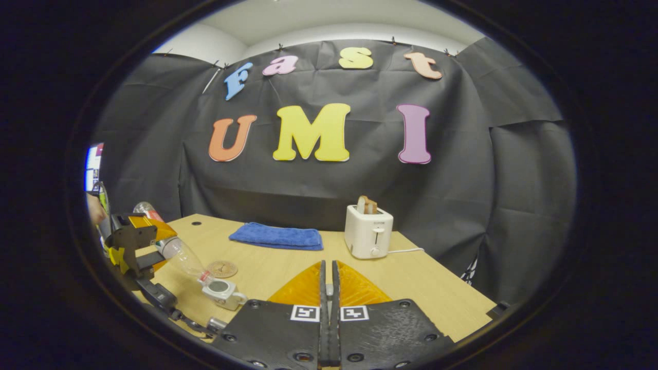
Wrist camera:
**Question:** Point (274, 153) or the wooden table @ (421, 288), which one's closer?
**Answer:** the wooden table @ (421, 288)

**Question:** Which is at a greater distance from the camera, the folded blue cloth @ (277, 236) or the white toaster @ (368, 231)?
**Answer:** the folded blue cloth

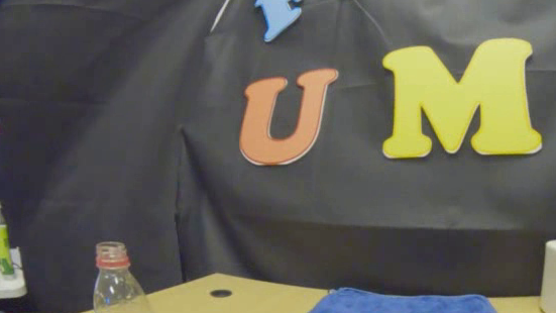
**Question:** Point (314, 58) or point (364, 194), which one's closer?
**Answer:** point (364, 194)

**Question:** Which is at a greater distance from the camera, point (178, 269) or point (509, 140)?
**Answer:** point (178, 269)

